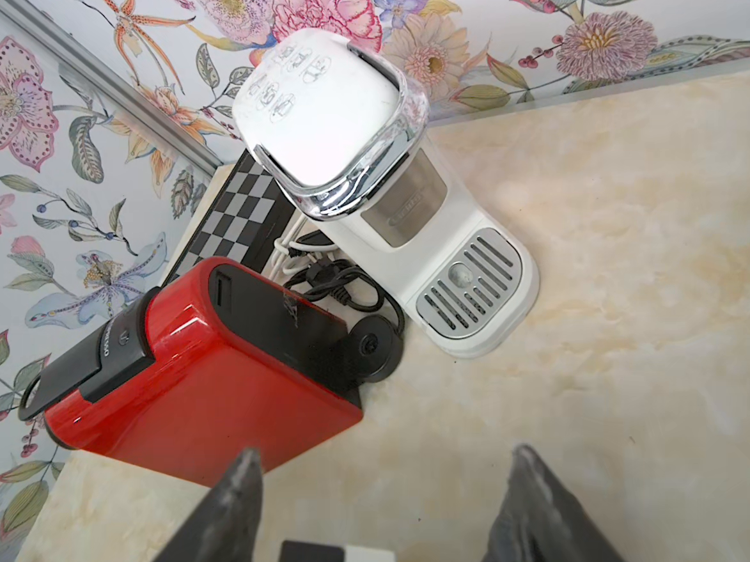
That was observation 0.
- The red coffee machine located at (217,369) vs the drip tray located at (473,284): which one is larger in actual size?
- The red coffee machine.
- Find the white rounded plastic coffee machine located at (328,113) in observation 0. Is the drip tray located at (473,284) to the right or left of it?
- Right.
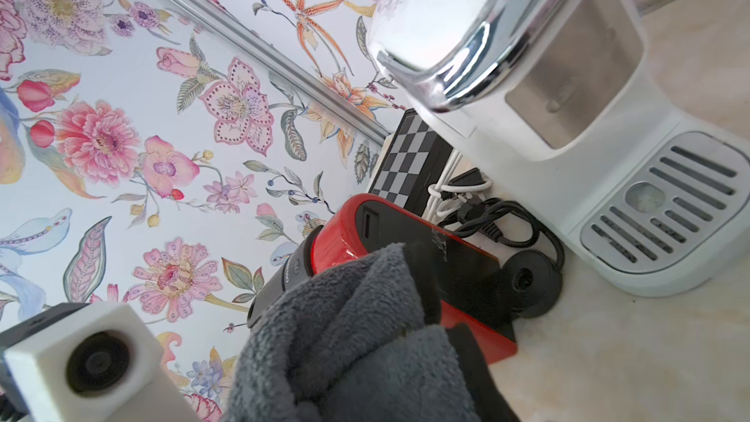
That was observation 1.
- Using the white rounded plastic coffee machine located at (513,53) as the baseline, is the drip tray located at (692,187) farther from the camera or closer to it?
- Farther.
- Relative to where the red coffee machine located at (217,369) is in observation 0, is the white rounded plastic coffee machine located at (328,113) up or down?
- Up.
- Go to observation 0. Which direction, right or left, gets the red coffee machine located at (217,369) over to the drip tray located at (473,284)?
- Right.
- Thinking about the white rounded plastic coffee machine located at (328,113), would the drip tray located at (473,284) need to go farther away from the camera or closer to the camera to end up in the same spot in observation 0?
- Closer.
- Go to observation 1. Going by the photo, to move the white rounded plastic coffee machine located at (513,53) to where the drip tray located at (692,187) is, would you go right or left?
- Right.
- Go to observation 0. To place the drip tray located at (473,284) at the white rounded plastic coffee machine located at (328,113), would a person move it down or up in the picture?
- Up.
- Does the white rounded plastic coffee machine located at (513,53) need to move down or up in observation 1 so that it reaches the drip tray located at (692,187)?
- Down.
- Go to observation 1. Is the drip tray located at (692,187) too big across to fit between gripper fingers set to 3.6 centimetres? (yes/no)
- Yes.
